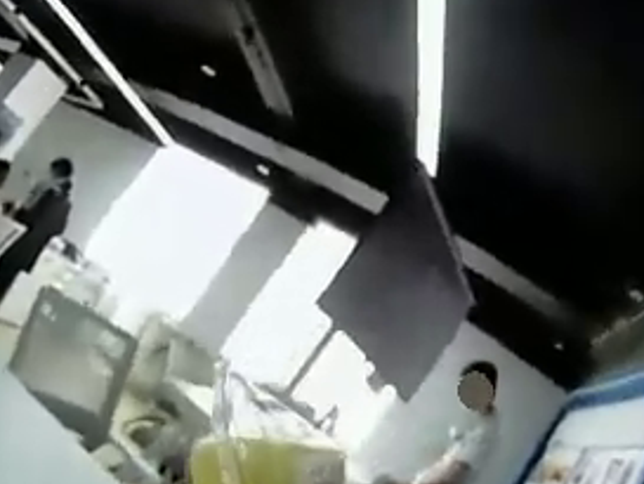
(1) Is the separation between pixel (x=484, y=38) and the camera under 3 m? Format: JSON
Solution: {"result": true}
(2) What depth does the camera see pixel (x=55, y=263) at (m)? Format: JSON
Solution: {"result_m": 3.909}
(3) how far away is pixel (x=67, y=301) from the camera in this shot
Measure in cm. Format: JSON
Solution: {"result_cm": 138.9}
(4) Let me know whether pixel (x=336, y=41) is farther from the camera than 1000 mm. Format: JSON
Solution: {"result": true}
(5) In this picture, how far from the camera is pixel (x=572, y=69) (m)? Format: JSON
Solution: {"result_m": 2.056}
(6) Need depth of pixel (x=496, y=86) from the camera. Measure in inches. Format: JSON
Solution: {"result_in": 97.9}
